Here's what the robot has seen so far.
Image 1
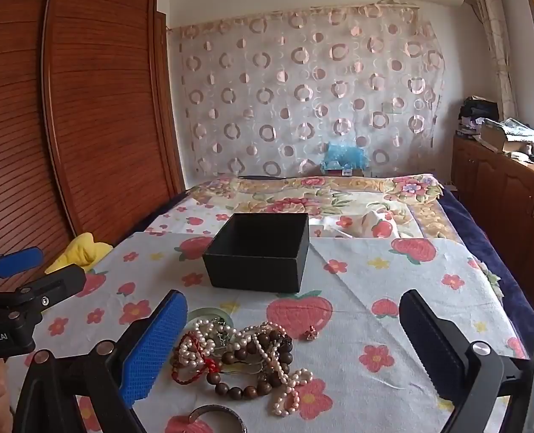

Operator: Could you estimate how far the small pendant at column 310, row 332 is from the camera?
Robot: Approximately 0.26 meters
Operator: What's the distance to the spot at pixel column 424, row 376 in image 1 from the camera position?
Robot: Approximately 0.18 meters
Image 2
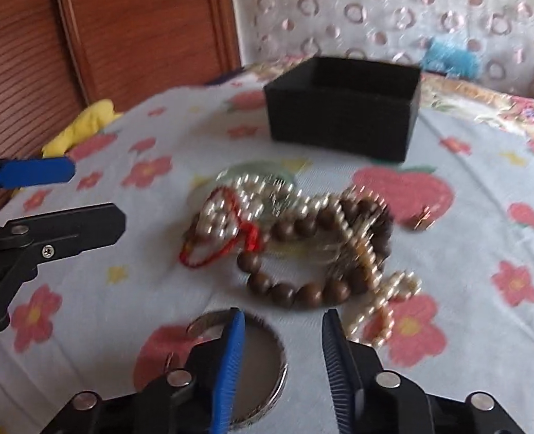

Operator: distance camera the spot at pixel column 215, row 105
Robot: Approximately 0.40 meters
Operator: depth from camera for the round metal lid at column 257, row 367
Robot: Approximately 0.14 meters
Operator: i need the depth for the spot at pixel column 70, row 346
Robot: Approximately 0.15 meters
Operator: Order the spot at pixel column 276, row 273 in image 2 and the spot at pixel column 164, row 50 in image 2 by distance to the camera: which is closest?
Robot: The spot at pixel column 276, row 273 in image 2
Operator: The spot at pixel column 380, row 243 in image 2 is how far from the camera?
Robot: Approximately 0.17 meters
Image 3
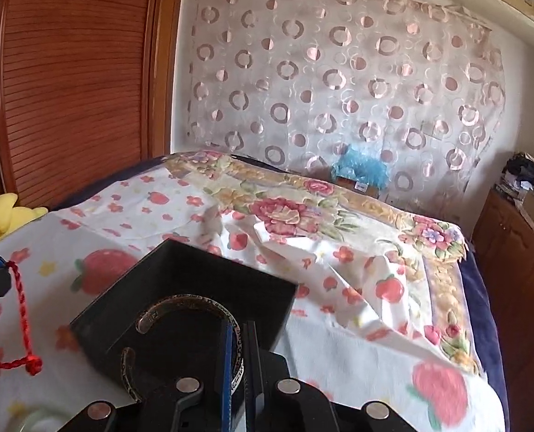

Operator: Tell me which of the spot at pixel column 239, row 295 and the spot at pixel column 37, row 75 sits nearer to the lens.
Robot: The spot at pixel column 239, row 295
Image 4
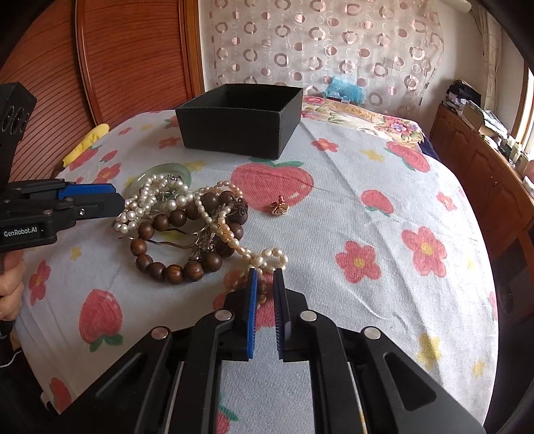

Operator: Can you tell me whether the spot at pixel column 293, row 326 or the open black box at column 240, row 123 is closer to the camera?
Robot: The spot at pixel column 293, row 326
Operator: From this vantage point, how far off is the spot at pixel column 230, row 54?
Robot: Approximately 1.55 meters
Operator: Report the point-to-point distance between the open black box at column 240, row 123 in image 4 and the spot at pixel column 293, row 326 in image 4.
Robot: Approximately 0.19 meters
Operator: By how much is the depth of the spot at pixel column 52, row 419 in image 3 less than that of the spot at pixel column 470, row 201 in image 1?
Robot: 1.40 meters
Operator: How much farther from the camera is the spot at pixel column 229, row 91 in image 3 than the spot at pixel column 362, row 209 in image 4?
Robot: 1.78 meters
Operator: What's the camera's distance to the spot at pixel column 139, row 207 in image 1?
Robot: Approximately 1.20 meters
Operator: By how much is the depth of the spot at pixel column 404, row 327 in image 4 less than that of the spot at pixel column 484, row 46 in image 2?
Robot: 1.30 meters
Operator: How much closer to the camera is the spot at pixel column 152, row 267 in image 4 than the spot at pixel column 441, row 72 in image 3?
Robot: 1.30 meters
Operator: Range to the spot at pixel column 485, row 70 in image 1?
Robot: Approximately 1.37 meters
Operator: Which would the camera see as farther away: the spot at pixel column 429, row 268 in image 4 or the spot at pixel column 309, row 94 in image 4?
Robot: The spot at pixel column 309, row 94 in image 4
